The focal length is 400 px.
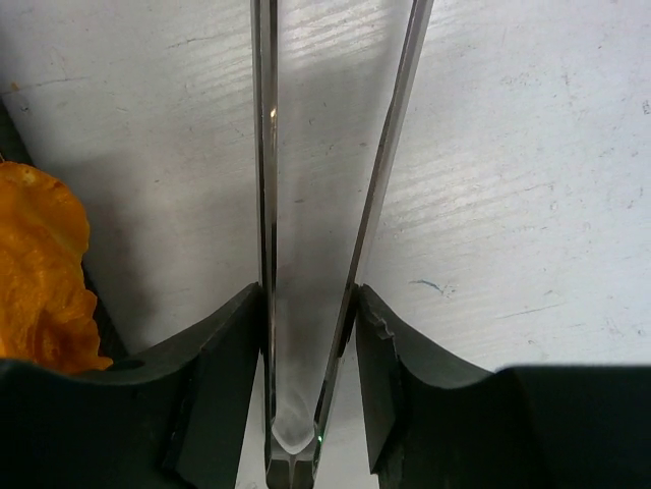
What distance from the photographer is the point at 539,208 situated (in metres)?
0.141

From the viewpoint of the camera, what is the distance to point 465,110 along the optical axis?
0.129 m

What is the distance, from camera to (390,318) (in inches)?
4.23

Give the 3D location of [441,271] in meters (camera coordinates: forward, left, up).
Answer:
(0.150, -0.044, -0.008)

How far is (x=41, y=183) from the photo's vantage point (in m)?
0.097

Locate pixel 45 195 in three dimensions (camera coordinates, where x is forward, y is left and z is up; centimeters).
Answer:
(9.7, 6.9, 1.4)

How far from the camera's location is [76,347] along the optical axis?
0.111 m

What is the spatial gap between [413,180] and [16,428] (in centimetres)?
12.4

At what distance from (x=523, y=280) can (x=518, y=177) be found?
0.132ft

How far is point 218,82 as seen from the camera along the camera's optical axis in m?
0.126

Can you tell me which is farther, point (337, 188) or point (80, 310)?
point (337, 188)

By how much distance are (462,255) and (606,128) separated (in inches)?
2.45

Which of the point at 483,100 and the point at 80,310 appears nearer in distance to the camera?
the point at 80,310

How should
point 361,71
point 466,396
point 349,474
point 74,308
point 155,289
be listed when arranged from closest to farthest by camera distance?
point 466,396 → point 74,308 → point 361,71 → point 155,289 → point 349,474

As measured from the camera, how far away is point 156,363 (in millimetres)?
76

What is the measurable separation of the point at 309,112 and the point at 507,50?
0.064m

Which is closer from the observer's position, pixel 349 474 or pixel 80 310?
pixel 80 310

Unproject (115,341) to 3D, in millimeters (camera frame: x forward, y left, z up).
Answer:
(157, 84, -36)

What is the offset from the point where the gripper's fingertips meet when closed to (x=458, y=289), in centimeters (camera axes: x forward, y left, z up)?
(0.3, -5.7, 0.2)

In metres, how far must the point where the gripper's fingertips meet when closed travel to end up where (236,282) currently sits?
0.028

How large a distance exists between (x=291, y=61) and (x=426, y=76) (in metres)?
0.043

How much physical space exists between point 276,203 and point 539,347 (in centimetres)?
12.2

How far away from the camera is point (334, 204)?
0.140 m

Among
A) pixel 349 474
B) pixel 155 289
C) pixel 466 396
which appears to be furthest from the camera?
pixel 349 474

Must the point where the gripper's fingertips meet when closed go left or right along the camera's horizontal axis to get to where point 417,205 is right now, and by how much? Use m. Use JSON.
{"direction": "right", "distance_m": 0.039}

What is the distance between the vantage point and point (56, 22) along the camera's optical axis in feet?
0.392

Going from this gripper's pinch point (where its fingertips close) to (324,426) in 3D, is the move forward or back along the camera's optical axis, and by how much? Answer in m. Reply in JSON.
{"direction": "forward", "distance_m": 0.027}
